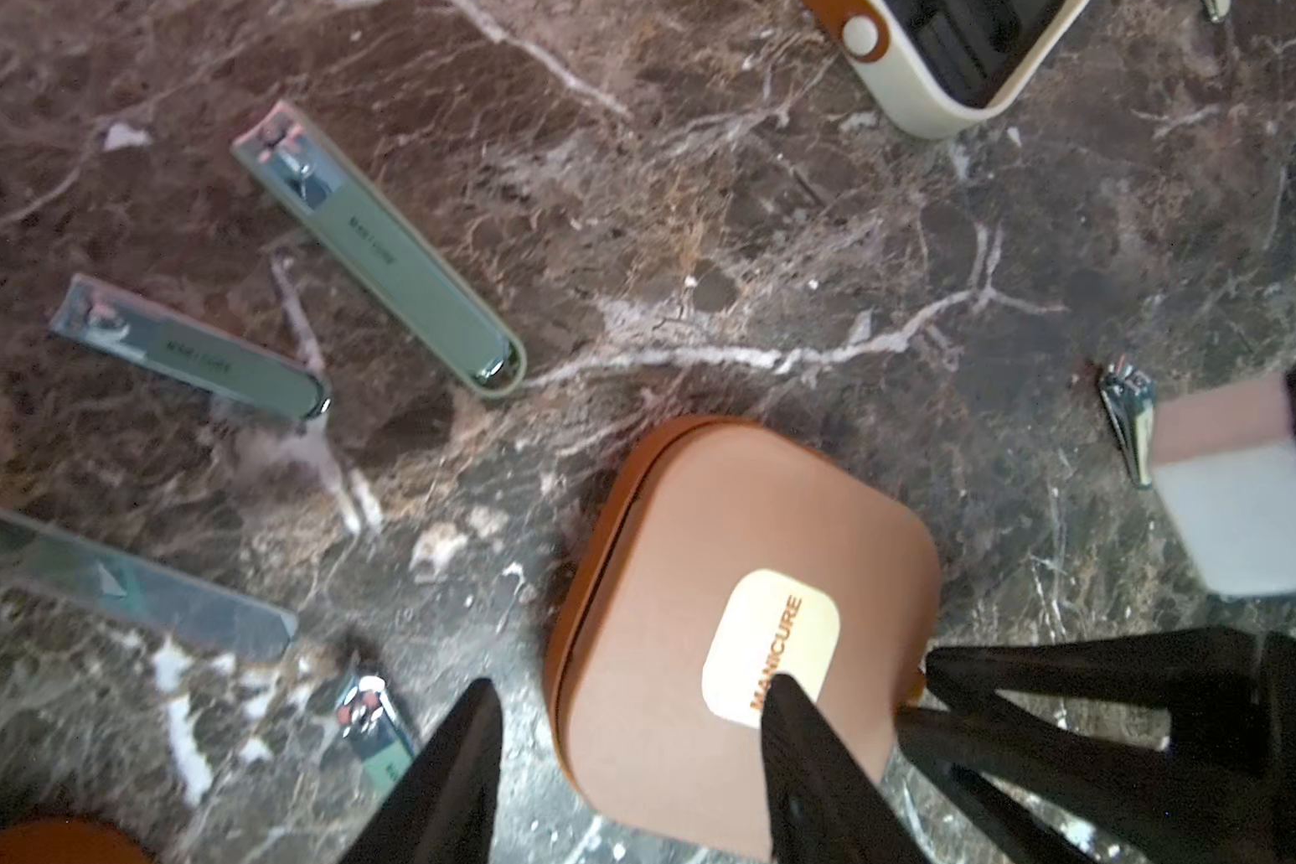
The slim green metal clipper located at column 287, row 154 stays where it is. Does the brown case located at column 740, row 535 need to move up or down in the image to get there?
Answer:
up
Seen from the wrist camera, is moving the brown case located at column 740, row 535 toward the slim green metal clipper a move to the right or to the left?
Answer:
left
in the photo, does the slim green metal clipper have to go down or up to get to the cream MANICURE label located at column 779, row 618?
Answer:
down
